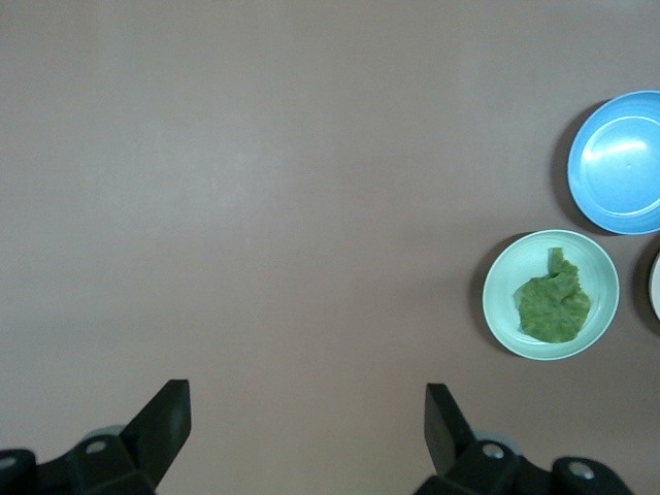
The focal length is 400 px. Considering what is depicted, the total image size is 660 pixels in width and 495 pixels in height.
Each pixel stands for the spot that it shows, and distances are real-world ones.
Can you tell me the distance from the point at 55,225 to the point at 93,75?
23.7cm

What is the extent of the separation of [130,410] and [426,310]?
517 millimetres

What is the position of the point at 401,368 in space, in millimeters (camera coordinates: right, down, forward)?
(109, 186, 637)

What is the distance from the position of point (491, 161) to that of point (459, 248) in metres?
0.136

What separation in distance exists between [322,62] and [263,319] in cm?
39.7

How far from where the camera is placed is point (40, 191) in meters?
0.617

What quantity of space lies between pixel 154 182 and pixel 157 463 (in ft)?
1.834

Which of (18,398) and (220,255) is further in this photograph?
(18,398)

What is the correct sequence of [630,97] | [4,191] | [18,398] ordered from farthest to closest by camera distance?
[18,398], [4,191], [630,97]

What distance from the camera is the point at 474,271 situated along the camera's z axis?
2.006 feet

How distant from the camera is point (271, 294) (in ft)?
2.058

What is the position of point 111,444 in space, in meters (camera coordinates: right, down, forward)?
(-0.061, 0.053, 0.108)

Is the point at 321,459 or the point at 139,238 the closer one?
the point at 139,238

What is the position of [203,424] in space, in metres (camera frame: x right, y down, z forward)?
(-0.216, 0.288, 0.663)

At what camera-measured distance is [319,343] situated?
0.636 meters

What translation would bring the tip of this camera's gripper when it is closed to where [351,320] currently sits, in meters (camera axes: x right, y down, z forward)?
(0.038, 0.045, 0.464)

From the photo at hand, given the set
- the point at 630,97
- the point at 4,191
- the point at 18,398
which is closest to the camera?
the point at 630,97

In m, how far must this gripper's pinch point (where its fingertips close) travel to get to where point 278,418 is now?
0.542

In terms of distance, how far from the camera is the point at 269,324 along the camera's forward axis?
0.634 meters

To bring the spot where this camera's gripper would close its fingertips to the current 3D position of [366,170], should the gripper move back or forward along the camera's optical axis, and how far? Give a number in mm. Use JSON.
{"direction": "forward", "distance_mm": 431}

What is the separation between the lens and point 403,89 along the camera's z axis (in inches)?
22.71

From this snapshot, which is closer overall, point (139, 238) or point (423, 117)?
point (423, 117)

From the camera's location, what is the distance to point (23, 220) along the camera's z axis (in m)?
0.624

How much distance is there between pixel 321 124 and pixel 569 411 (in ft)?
1.967

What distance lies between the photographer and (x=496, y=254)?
23.88 inches

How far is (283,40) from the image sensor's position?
22.57 inches

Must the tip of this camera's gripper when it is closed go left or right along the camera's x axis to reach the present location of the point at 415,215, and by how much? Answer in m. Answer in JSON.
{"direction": "right", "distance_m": 0.133}
